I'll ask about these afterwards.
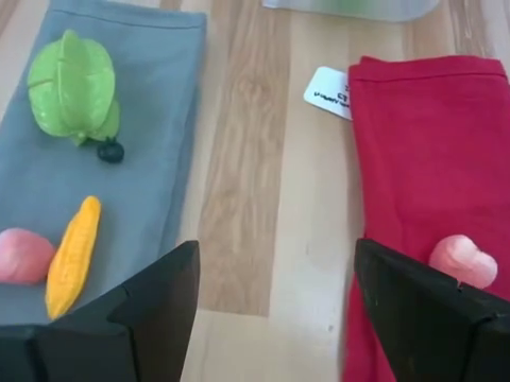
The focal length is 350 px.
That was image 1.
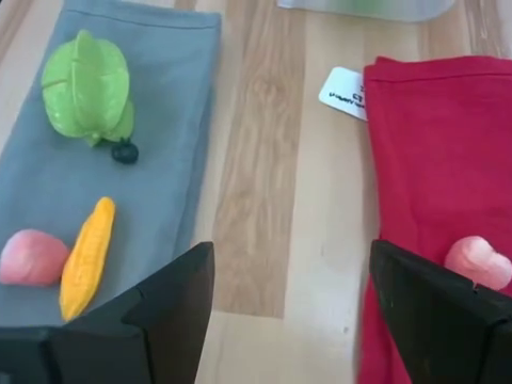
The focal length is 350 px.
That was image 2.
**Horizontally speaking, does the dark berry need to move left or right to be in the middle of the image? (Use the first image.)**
right

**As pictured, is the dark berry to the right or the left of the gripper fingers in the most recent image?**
left

